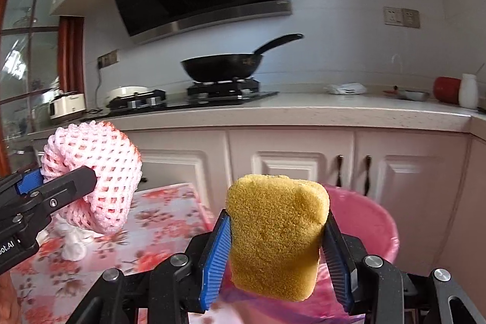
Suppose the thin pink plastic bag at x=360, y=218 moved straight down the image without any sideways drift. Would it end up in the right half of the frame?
Yes.
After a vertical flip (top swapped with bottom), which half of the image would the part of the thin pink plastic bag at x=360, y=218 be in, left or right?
Right.
